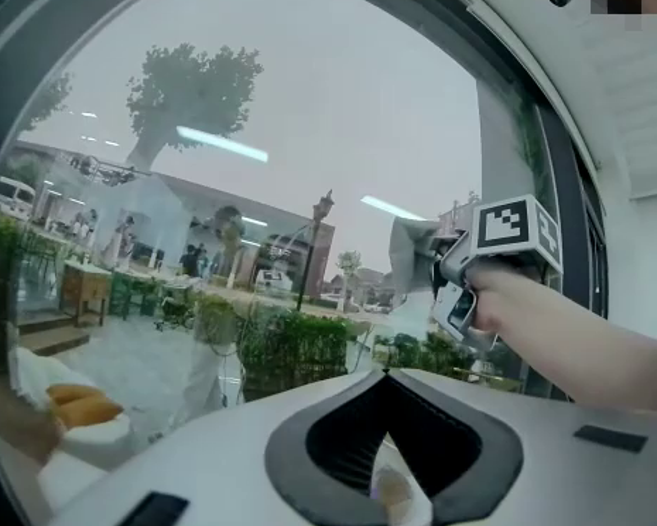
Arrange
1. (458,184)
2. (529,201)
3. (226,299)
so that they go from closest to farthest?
(529,201)
(226,299)
(458,184)

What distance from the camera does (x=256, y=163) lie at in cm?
54.3

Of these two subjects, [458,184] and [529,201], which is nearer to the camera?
[529,201]

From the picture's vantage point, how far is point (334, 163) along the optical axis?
609 millimetres

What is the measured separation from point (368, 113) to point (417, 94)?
31.6 cm

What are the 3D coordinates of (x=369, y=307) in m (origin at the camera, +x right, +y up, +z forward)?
(0.114, -0.128, 0.593)

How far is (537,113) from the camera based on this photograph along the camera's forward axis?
712mm

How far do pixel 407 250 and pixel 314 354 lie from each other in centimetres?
38.4

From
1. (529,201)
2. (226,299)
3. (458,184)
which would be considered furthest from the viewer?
(458,184)

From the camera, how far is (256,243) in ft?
1.75

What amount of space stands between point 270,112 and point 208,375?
28.89 inches

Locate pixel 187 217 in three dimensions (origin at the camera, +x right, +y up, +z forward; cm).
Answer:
(-34.3, 10.8, 48.7)

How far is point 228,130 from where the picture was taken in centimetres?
51.9

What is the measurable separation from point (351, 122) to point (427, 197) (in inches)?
14.52

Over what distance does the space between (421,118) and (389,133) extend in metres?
0.21

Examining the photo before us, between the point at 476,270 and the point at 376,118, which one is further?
the point at 376,118

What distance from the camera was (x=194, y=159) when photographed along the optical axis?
0.49 meters

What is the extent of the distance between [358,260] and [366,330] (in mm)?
200

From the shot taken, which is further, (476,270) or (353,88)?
(353,88)

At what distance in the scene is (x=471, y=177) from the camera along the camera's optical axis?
2.464 ft

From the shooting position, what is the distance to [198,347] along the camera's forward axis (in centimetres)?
49.9

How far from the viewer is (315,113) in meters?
0.60

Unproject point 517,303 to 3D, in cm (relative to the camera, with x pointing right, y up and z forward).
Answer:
(16.7, -3.7, 14.1)
